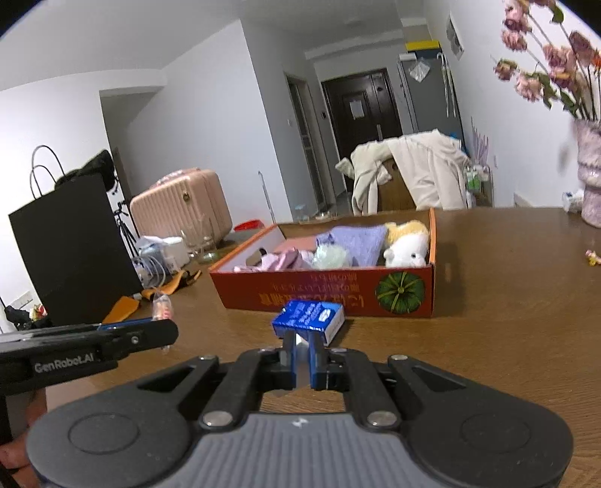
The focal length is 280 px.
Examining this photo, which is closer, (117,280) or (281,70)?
(117,280)

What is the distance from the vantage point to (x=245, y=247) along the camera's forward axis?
0.510 m

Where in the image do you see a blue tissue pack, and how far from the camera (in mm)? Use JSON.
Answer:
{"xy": [309, 317], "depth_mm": 329}

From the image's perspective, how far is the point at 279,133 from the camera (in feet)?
9.494

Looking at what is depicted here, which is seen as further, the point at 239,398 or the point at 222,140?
the point at 222,140

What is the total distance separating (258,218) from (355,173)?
2179 millimetres

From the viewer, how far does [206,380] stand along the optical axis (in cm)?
7.8

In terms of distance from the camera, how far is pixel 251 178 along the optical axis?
3040 mm

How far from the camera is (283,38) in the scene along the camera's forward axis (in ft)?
9.726

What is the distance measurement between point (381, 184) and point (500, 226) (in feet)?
2.467

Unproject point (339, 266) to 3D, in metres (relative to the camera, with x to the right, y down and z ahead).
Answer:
(0.055, -0.006, 0.410)

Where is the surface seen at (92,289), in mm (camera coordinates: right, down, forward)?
(-472, 43, 498)

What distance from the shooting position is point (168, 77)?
2.716 metres

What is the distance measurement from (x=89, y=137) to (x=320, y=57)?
3.856 metres

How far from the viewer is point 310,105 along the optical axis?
3.797 metres

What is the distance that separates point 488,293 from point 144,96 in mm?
4429

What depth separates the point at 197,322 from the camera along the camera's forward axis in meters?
0.439

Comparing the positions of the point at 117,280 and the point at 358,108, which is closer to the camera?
the point at 117,280
